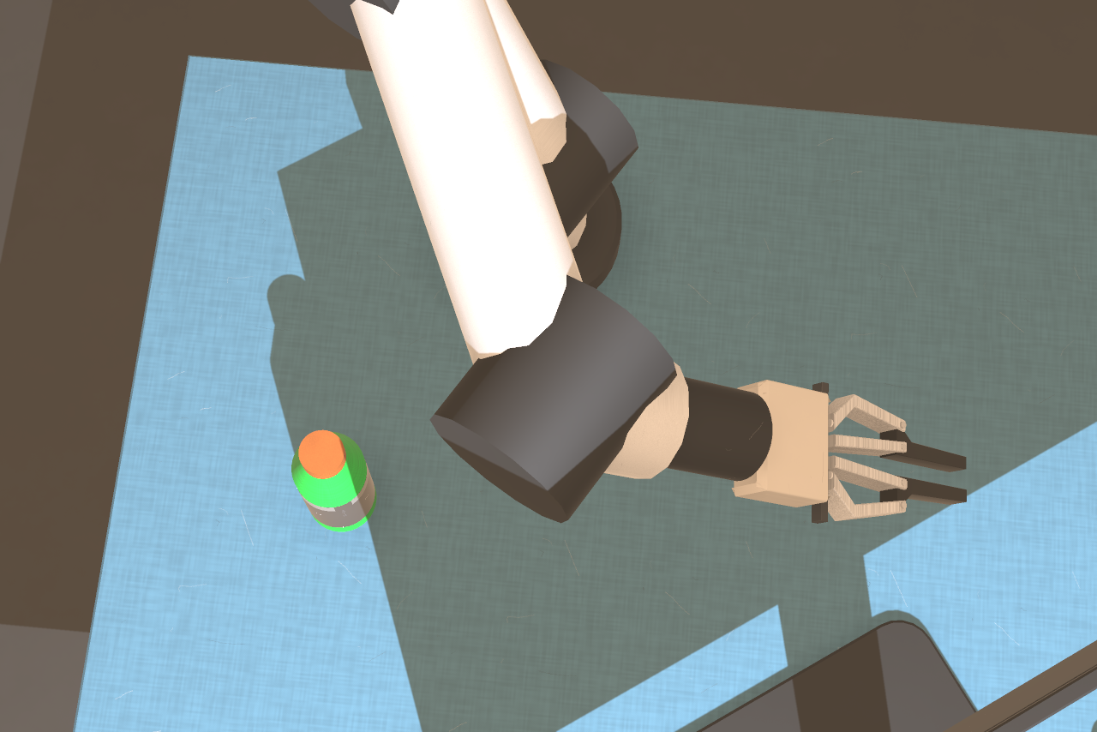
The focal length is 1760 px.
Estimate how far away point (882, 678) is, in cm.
123.6
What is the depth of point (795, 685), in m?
1.234
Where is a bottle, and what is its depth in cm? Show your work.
Pixel: (334, 480)
Edge pixels: (301, 496), (366, 464)
Apparent size = √((366 - 301)² + (496 - 464)²) = 72 px
Physical size ≈ 4.8 cm
Depth = focal length × physical size / apparent size = 1760 × 4.8 / 72 = 117.3 cm
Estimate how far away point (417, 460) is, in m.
1.291
